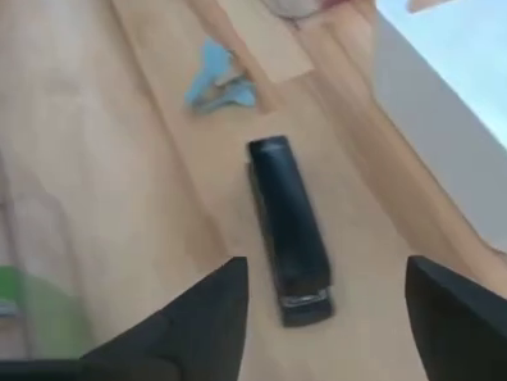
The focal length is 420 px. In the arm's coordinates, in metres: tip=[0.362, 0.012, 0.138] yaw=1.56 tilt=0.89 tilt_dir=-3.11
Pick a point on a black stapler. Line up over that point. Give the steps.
Black stapler: pixel (296, 250)
Where the gripper would land: (323, 367)
Offset right in the picture ≈ -0.014 m
Offset up in the picture ≈ 0.049 m
Picture right, in the arm's axes = (cos(yaw), sin(yaw)) = (cos(1.56), sin(1.56)) = (0.011, 1.000)
Picture up, in the arm's axes = (-sin(yaw), cos(yaw)) = (-1.000, 0.011)
Move = offset right · picture right + offset up · picture up = -0.014 · (0.011, 1.000) + 0.049 · (-1.000, 0.011) = (-0.049, -0.013) m
New position = tip + move = (0.362, 0.012) + (-0.049, -0.013) = (0.313, -0.001) m
Length of the move = √((-0.049)² + (-0.013)²) = 0.051 m
Already lined up (within 0.02 m)? 0.051 ≥ 0.02, so no
